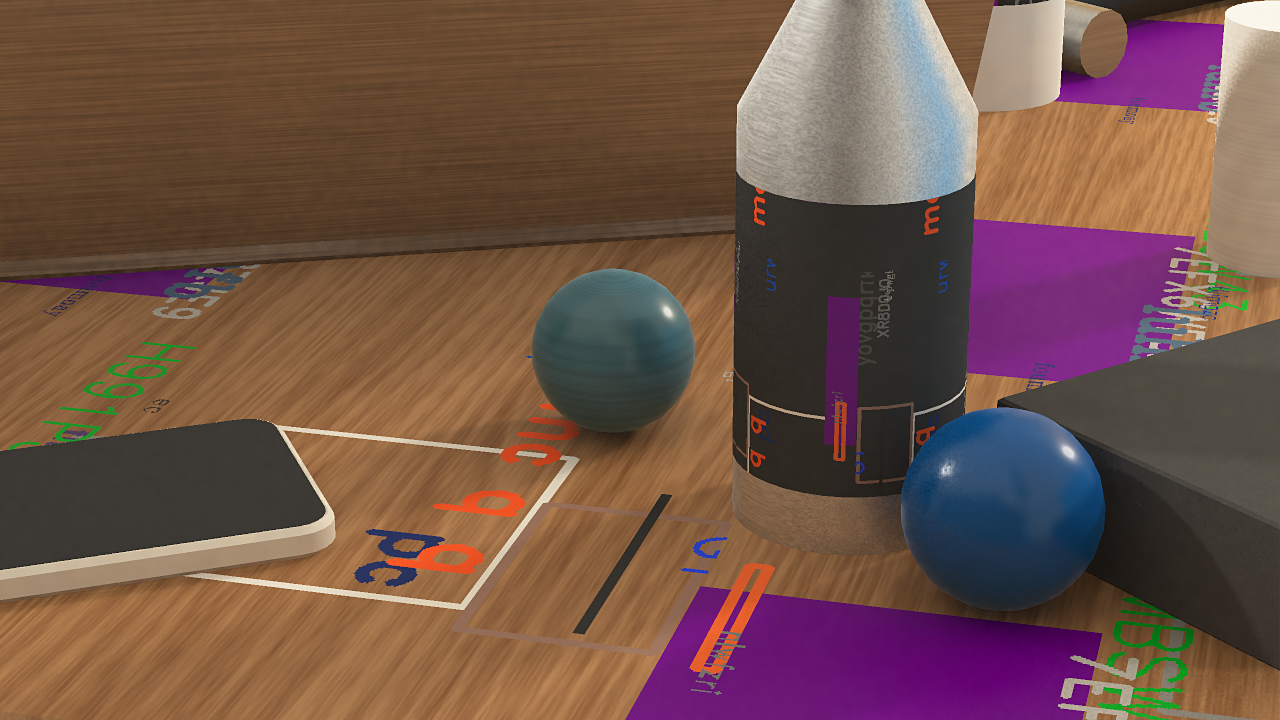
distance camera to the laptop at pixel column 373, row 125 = 790 millimetres
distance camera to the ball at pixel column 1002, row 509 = 573 millimetres
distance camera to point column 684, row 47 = 790 millimetres
